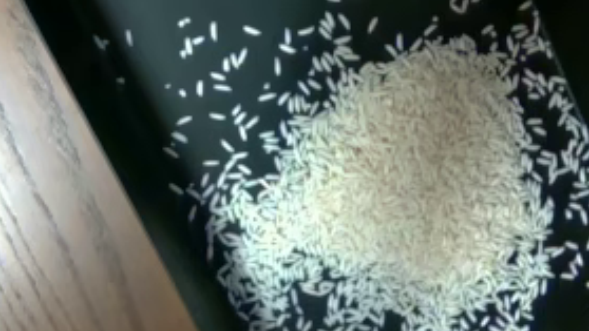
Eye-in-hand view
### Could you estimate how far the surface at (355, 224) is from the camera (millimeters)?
280 millimetres or so.

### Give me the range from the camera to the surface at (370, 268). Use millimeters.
Around 285 millimetres.

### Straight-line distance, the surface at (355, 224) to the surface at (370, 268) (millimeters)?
Estimated: 20 millimetres.

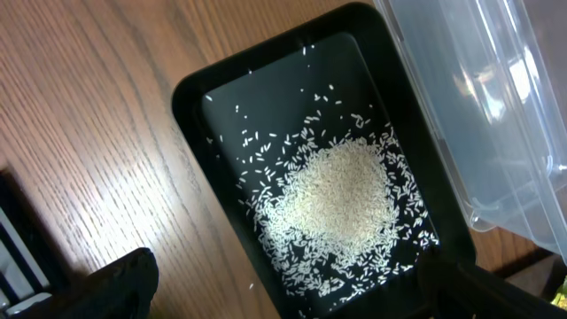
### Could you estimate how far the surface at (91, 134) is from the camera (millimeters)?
247 millimetres or so.

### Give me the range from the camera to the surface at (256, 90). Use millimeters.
Around 257 millimetres.

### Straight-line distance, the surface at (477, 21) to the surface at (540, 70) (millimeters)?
Estimated: 90 millimetres.

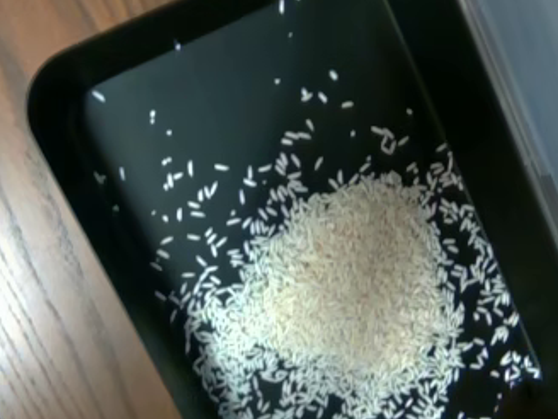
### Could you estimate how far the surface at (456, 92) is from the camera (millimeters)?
267 millimetres or so.

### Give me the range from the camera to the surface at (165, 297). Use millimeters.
Around 262 millimetres.

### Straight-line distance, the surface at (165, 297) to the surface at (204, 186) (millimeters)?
Estimated: 56 millimetres.

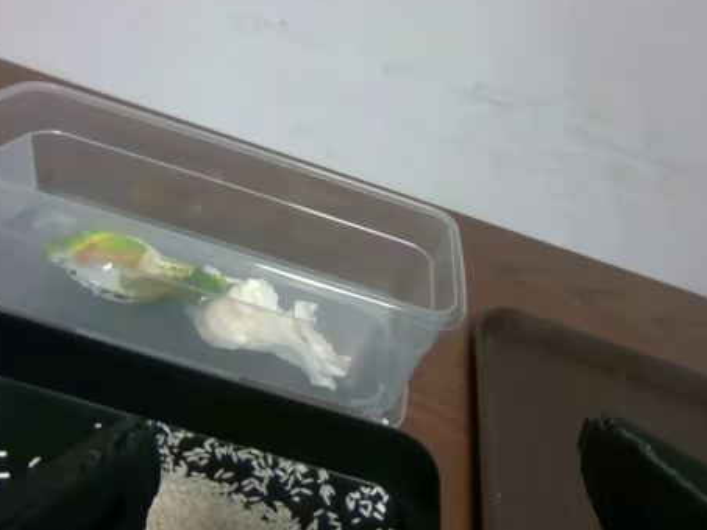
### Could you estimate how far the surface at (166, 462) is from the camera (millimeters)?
269 millimetres or so.

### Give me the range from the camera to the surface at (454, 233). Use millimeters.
Around 355 millimetres.

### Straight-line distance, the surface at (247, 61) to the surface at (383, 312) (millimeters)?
Estimated: 408 millimetres.

